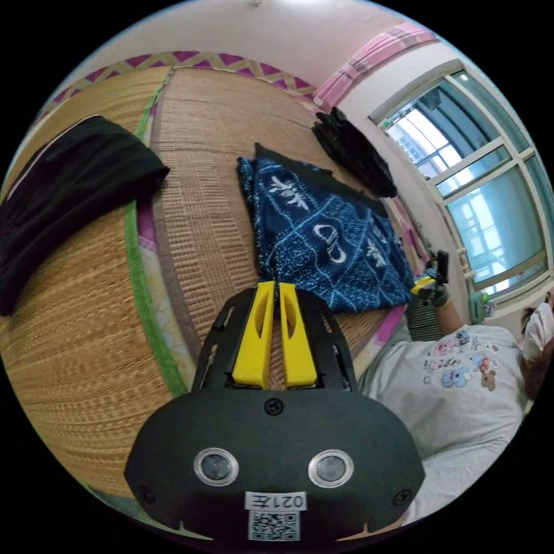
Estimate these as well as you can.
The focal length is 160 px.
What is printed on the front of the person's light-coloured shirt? Small cartoon animals and lettering
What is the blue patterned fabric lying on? The blue patterned fabric is lying on a woven mat.
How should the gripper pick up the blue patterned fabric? Pinch an edge and lift gently
In terms of distance from the camera, does the surface at (246, 201) exceed the surface at (218, 360)? Return a boolean. true
Range to the woven mat @ (195, 173)? About 9.0 in from the camera.
The surface at (153, 204) vs the surface at (238, 144): is the first one farther from the camera? Return a boolean. false
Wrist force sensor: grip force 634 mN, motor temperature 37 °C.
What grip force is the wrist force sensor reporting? The reported grip force is 634 mN.
When you look at this photo, can you tell me which of the two, the surface at (220, 167) or the surface at (160, 251), is positioned farther away from the camera that took it? The surface at (220, 167) is deeper.
